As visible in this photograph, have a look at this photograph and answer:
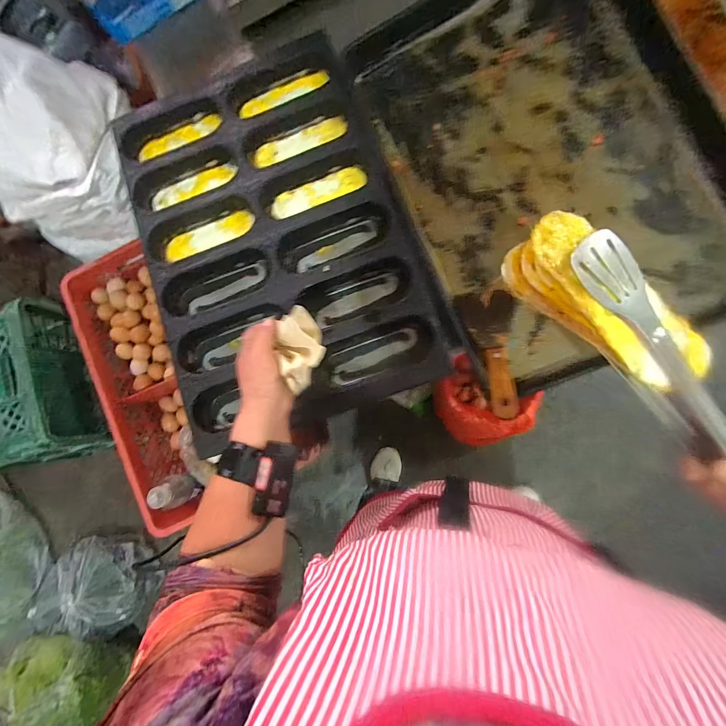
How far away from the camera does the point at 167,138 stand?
2.066 ft

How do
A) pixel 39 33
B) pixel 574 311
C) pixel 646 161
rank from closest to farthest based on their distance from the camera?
1. pixel 574 311
2. pixel 646 161
3. pixel 39 33

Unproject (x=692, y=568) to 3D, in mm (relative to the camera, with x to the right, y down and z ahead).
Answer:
(963, 600, 1024)

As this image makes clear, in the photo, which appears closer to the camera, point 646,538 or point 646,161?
point 646,161

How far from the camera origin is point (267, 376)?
1.271ft

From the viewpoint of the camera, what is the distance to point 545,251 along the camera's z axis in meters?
0.27

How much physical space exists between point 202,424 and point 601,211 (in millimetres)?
679

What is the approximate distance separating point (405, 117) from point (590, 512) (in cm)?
126.3

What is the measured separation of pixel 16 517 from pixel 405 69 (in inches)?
68.69

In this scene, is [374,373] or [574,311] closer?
[574,311]

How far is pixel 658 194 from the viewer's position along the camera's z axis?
488mm

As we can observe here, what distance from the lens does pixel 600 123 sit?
508 millimetres

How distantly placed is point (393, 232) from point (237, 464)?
39.7 centimetres

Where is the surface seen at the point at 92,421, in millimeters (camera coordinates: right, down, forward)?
(-792, 173, 1027)

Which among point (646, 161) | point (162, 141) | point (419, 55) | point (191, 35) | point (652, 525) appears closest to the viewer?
point (646, 161)

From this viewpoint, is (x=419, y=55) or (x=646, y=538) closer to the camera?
(x=419, y=55)

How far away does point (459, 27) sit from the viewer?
555mm

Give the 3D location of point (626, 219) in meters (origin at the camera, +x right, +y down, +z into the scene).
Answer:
(0.380, -0.206, 0.505)

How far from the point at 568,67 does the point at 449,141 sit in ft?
0.62

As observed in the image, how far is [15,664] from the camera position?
3.457 feet

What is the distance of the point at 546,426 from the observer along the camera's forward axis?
1234mm

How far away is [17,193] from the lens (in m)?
0.69

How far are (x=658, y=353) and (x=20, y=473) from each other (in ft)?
6.33
